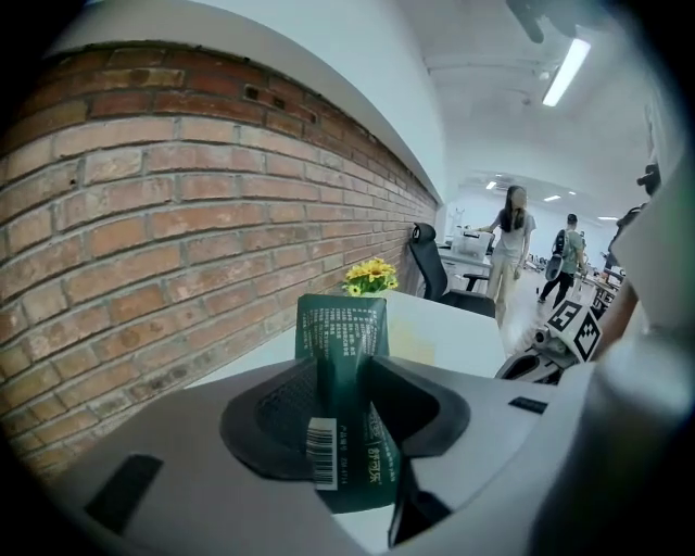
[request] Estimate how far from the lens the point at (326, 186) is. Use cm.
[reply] From where the picture was taken, the point at (326, 186) is about 47.6cm away.
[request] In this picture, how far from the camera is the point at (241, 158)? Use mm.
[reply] The depth of the point at (241, 158) is 260mm.
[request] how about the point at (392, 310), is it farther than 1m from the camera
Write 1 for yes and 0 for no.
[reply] 0
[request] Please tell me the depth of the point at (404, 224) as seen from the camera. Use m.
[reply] The point at (404, 224) is at a depth of 1.201m.
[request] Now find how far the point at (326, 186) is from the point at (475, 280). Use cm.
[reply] A string stretched from the point at (475, 280) to the point at (326, 186) would measure 157.7cm.
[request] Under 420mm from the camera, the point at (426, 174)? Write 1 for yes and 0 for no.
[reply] 0
